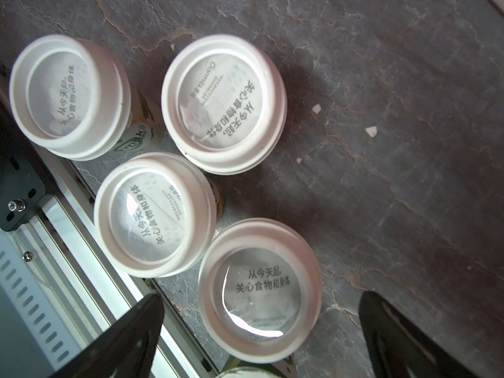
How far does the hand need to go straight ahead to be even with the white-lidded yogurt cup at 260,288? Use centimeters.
1.8
